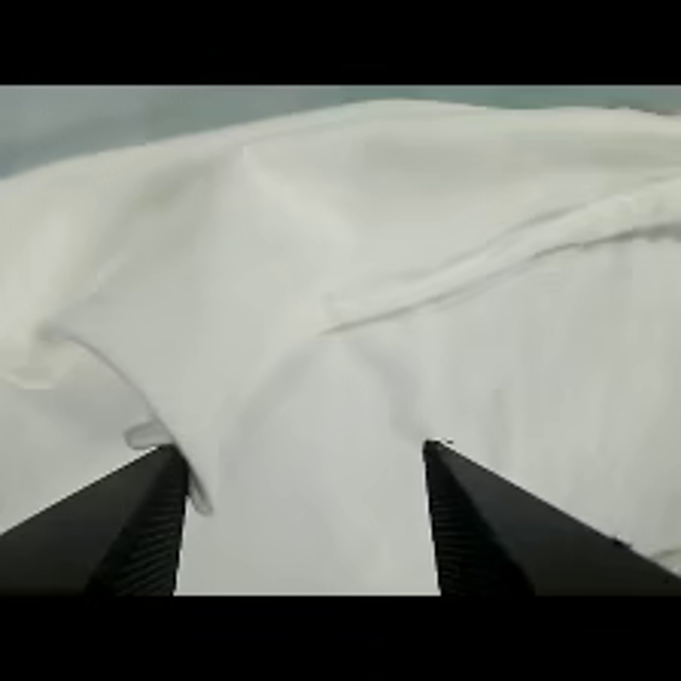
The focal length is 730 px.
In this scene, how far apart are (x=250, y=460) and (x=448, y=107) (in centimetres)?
17.1

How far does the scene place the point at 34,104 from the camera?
227 mm

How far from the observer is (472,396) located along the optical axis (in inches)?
13.91

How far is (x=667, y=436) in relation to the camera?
45.2 cm

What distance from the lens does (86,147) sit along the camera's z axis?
23.7cm

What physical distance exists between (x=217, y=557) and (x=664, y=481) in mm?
307

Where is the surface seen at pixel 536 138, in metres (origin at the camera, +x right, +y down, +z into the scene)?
(0.104, -0.102, 0.346)

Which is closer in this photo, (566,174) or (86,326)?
(86,326)

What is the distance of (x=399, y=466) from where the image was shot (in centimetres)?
33.6

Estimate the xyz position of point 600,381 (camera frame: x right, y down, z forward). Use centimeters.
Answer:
(15.7, 1.6, 40.6)

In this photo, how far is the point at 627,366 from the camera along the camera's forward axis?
0.417 meters

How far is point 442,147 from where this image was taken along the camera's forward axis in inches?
12.43

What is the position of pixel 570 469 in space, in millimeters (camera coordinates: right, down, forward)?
(140, 65, 406)

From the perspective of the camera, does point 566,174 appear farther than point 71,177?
Yes

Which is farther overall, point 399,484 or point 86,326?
point 399,484

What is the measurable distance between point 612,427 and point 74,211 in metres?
0.321

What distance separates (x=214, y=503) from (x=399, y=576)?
111 millimetres

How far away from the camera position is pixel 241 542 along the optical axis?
298 millimetres

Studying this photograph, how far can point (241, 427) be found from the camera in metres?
0.288

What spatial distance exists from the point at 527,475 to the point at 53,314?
0.258 meters

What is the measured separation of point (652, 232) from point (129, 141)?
0.967 feet
